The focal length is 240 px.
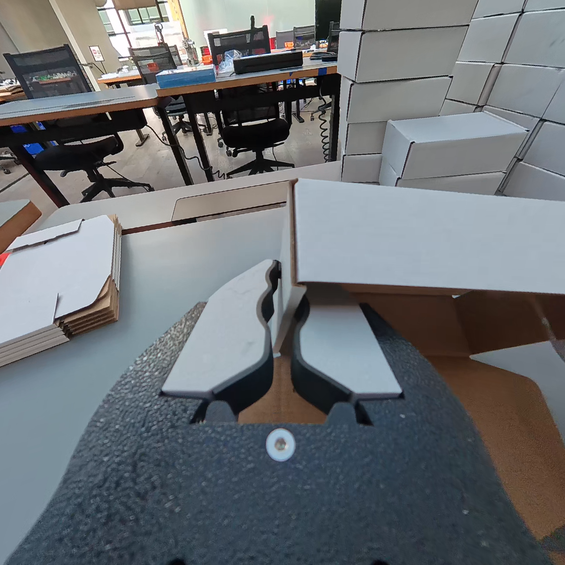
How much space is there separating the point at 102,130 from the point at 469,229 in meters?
1.95

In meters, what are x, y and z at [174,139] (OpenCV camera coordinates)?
(-0.771, -1.020, 1.685)

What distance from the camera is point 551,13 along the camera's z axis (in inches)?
12.13

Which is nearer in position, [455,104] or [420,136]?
[420,136]

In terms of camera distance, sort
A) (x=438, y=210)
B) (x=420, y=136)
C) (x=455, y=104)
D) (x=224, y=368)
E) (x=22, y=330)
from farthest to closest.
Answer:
(x=455, y=104) → (x=420, y=136) → (x=22, y=330) → (x=438, y=210) → (x=224, y=368)

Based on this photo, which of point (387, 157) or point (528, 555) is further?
point (387, 157)

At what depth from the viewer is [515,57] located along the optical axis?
356 millimetres

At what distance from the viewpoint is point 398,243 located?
87 millimetres

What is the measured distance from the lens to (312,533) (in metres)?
0.04

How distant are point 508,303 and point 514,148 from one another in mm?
304

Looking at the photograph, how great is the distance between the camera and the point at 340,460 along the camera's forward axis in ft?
0.15

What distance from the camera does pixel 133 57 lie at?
8.823 feet

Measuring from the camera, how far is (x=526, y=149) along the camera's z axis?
1.193 feet

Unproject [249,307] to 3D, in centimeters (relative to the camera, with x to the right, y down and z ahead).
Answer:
(-1.3, 1.0, 9.1)

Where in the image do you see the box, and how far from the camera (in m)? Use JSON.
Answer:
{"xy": [428, 235], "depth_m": 0.089}

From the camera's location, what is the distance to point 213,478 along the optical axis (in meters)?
0.04

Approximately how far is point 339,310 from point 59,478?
0.845ft

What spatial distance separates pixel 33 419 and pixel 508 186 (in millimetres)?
693

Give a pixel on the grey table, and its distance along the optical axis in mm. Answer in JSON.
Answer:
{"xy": [189, 275], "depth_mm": 337}
